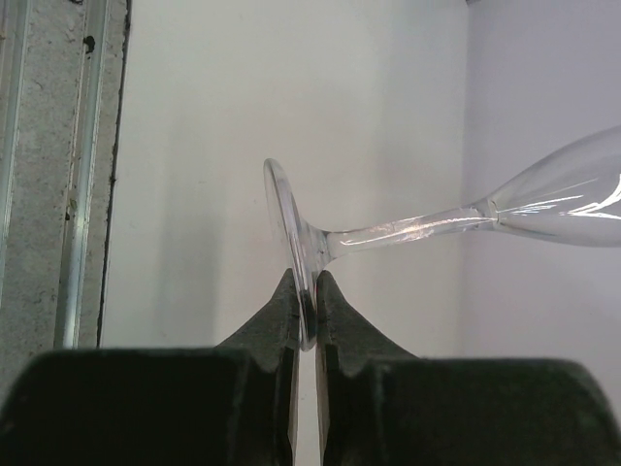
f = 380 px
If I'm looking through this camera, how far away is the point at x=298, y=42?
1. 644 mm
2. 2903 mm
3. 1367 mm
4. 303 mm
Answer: 4
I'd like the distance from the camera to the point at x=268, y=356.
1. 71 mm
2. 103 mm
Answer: 1
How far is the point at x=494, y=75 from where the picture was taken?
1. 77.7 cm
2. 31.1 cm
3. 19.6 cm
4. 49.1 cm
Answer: 1
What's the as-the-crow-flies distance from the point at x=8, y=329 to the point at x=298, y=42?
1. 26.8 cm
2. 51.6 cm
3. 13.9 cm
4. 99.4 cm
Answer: 1
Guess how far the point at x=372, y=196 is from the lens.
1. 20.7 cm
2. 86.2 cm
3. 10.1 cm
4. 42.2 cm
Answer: 4
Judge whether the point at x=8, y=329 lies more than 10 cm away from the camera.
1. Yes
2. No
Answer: 1
